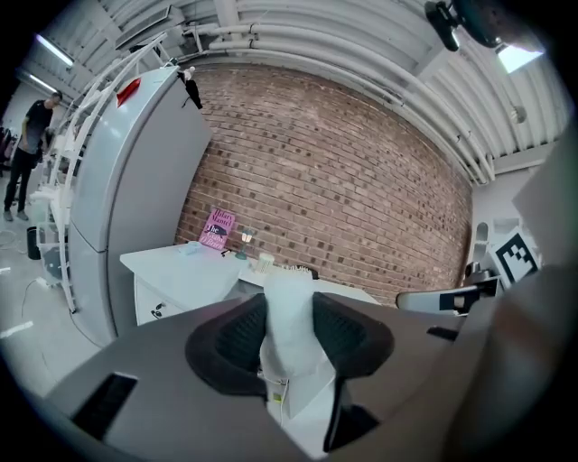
how far away is point (287,319) from the camera in this shot
No need to be exact. The depth of point (287,319) is 87 mm.
Which object, point (177,283) or point (252,215), has more distance to the camera? In terms of distance to the camera, between point (177,283) and point (252,215) the larger belongs to point (252,215).
More than 2000 mm between the camera and point (279,125)? Reply YES or NO. NO.
How far off is point (386,152) from whoever took this picture? No need to be exact. Point (386,152) lies at roughly 953 mm from the camera.
Give me the range from the camera to point (328,180). No need to be exact. Point (328,180) is at a depth of 918 mm.
Work out how far point (343,123) is from point (287,319). No need to be exact. Going straight from point (343,123) to point (287,319) covers 1351 mm.
how far away is point (386,152) from point (252,215)
No need to be exact. Point (252,215) and point (386,152) are 1259 mm apart.
How far back from the lens is point (343,123)? No need to be exact. Relative to the camera, point (343,123) sits at a depth of 924 mm.
